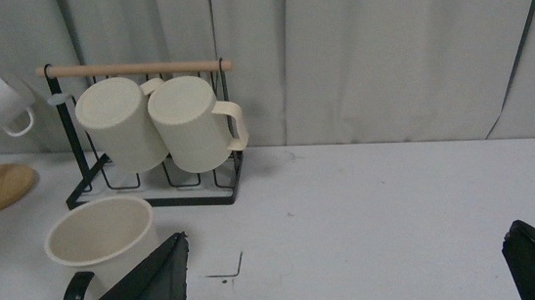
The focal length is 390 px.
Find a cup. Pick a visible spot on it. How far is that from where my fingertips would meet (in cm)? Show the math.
Where the fingertips would meet: at (329, 234), depth ≈ 10.0 cm
Cup: at (112, 113), depth ≈ 42.7 cm
Ahead = object depth − fingertip depth = 42.7 − 10.0 = 32.7 cm
Right of the fingertips ≈ -21.2 cm
Down from the fingertips ≈ -5.9 cm
Total distance = √(ahead² + right² + down²) = √(32.7² + (-21.2)² + (-5.9)²) = 39.4 cm
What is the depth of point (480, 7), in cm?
50.9
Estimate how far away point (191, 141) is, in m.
0.45
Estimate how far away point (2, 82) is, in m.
0.49
